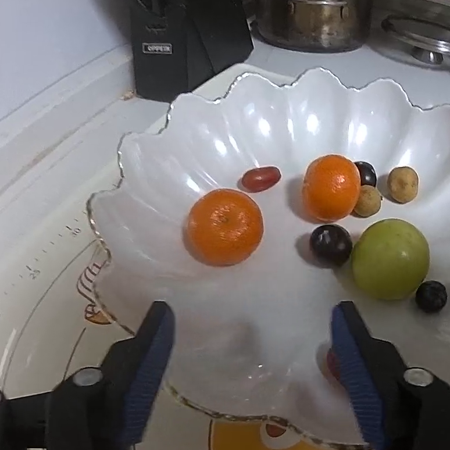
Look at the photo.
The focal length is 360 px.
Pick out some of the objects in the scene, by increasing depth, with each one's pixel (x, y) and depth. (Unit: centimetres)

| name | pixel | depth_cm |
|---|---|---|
| green round fruit | [390, 260] | 18.6 |
| dark purple grape | [430, 296] | 19.4 |
| dark purple grape | [332, 244] | 21.9 |
| small brown longan | [368, 203] | 24.4 |
| small brown longan | [403, 182] | 25.2 |
| dark purple grape | [368, 175] | 26.1 |

